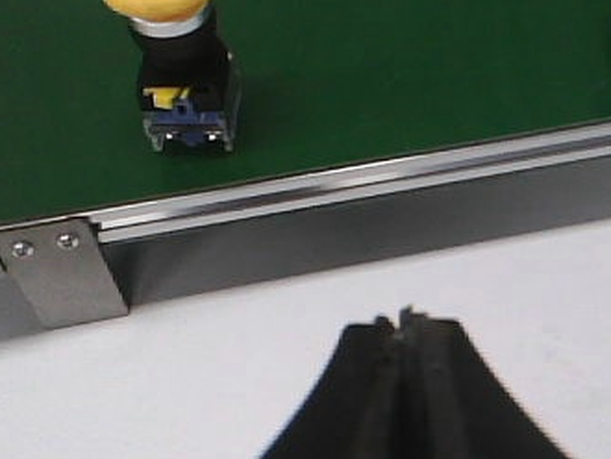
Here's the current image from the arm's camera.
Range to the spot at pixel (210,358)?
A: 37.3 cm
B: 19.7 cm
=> A: 37.3 cm
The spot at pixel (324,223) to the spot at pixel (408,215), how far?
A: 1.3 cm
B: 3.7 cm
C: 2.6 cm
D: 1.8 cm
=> B: 3.7 cm
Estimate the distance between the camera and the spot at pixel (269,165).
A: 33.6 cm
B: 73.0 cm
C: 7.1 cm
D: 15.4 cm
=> A: 33.6 cm
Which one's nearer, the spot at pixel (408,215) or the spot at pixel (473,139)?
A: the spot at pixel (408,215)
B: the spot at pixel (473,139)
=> B: the spot at pixel (473,139)
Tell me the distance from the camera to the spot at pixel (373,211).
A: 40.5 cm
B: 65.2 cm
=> A: 40.5 cm
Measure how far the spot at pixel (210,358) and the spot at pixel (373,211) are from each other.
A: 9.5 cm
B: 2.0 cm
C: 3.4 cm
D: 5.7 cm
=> A: 9.5 cm
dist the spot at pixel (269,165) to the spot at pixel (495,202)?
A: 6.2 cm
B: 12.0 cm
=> B: 12.0 cm
